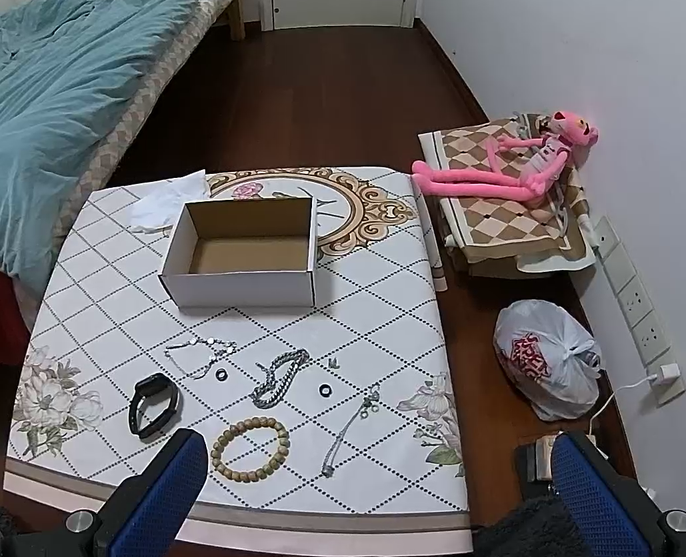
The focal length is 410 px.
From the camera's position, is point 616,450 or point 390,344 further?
point 616,450

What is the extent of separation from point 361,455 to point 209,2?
5.682 feet

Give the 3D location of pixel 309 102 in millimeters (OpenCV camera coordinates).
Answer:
(-150, -740, 1620)

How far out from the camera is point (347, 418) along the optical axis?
1.371 feet

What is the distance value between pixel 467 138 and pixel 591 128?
0.358 m

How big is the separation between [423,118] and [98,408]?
5.029 feet

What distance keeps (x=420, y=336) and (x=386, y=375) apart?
0.212 feet

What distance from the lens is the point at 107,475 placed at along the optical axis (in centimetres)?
36.8

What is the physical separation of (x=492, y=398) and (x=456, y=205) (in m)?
0.464

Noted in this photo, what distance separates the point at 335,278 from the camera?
0.526 m

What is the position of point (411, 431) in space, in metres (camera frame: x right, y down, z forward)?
(0.071, 0.160, 0.407)

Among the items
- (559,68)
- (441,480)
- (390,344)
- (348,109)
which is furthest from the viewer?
(348,109)

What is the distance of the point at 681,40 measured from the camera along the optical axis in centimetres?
46.4

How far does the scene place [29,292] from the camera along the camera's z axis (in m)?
0.520

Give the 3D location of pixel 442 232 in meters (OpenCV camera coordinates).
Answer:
(0.239, -0.115, 0.977)

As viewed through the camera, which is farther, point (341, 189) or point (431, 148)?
point (431, 148)

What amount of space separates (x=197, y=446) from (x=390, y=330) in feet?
1.287

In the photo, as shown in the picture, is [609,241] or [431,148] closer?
[609,241]

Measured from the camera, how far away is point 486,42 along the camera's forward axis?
4.402ft

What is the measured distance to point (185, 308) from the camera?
49.9 cm

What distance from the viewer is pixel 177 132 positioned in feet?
4.978

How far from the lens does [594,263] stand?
86.1cm

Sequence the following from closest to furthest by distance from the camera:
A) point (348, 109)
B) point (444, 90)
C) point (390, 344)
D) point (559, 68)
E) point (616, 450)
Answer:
1. point (390, 344)
2. point (616, 450)
3. point (559, 68)
4. point (348, 109)
5. point (444, 90)
